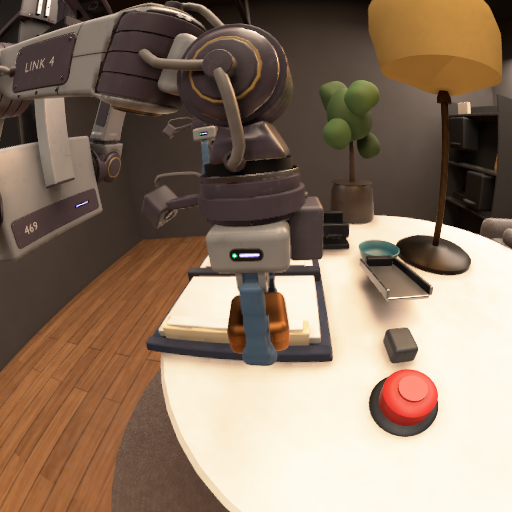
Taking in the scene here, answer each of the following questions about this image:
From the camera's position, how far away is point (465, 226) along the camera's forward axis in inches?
88.60

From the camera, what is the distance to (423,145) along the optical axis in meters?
2.39

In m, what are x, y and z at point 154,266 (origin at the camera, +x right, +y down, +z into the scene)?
(-1.089, 0.113, 2.562)

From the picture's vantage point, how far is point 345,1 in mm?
1737

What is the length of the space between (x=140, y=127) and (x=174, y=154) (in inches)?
24.73

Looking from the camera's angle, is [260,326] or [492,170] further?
[492,170]

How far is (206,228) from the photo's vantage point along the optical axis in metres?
3.23

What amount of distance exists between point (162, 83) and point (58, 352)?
2040mm

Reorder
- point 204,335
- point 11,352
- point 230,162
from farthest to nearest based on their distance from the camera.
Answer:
point 11,352
point 204,335
point 230,162

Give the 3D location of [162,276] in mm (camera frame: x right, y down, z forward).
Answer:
(-908, 199, 2337)

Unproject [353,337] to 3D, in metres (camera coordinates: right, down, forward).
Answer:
(0.178, 0.149, 0.421)

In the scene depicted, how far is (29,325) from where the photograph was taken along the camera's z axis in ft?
4.84

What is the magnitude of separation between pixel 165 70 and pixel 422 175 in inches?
131.63

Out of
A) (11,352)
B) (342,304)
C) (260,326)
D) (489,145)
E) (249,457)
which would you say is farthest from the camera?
(489,145)

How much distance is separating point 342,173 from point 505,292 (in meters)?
2.54

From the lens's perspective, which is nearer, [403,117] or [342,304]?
[342,304]

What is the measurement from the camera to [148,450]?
2.658 feet

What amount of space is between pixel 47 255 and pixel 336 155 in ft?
10.38

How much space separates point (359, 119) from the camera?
0.78m

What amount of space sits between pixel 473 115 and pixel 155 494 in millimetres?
3413

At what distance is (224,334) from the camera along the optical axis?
407 millimetres

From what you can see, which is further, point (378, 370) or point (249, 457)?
point (378, 370)

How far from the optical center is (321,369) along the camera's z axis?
36.7cm
